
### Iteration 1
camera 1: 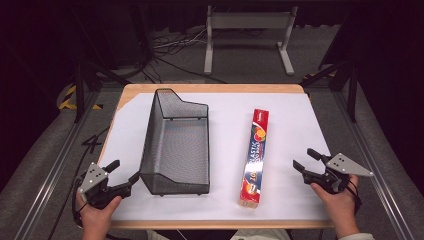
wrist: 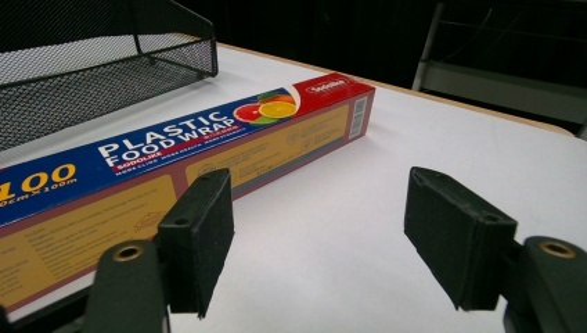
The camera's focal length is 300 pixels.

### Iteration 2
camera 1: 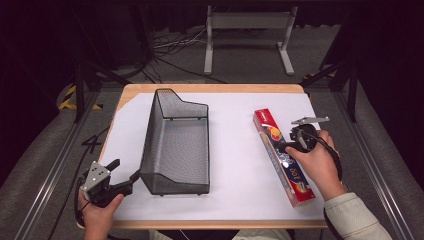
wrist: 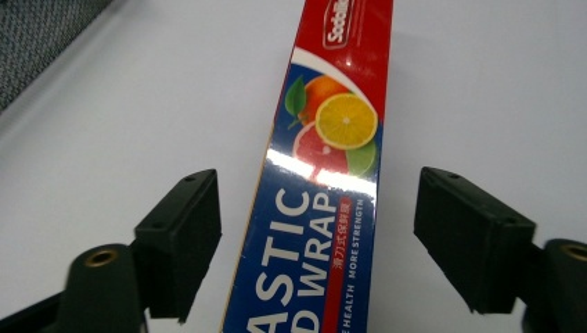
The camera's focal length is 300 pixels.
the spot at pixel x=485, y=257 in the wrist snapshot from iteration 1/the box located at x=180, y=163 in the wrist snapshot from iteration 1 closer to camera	spot at pixel x=485, y=257 in the wrist snapshot from iteration 1
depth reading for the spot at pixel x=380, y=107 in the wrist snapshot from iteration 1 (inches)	15.2
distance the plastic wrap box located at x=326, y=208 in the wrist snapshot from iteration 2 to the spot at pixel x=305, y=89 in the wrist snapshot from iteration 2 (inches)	2.5
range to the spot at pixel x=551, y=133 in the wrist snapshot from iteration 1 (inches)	13.9
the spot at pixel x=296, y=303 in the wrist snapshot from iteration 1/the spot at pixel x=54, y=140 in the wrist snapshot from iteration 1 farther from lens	spot at pixel x=54, y=140 in the wrist snapshot from iteration 1
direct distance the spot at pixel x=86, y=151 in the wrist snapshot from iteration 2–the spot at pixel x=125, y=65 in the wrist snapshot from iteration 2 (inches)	3.2
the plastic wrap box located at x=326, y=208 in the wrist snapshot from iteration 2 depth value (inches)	5.0
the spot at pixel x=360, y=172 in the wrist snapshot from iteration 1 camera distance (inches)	10.7
